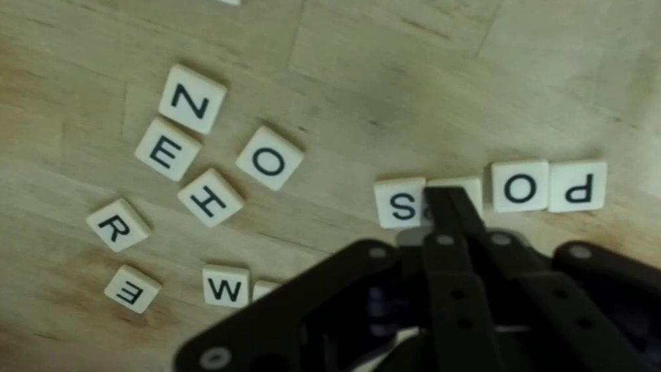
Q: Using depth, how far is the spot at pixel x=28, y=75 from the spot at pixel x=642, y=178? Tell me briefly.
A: Just about 215 mm.
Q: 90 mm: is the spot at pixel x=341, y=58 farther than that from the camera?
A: yes
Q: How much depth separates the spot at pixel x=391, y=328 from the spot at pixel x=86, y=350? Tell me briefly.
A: Something like 115 mm.
